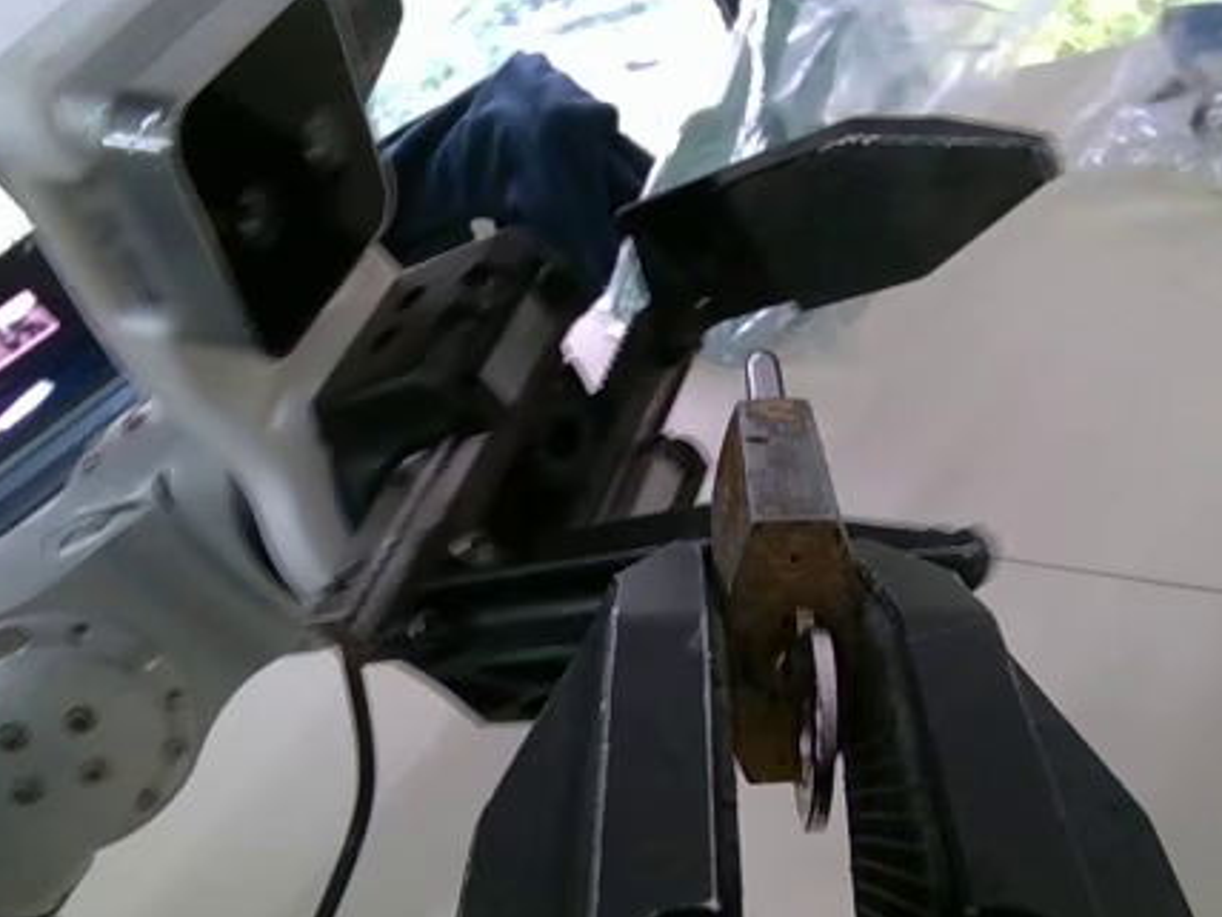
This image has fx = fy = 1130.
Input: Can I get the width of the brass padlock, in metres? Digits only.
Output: 0.011
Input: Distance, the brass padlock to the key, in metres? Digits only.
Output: 0.013
